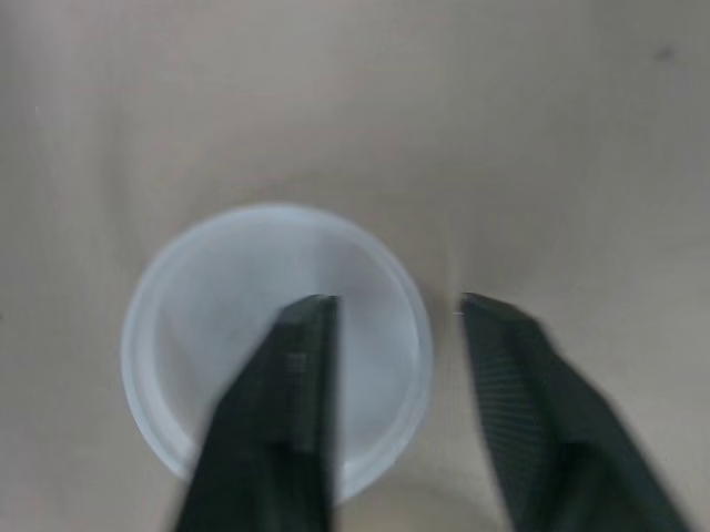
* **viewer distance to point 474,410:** 9.2 centimeters.
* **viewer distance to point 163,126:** 9.9 centimeters.
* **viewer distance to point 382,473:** 9.3 centimeters.
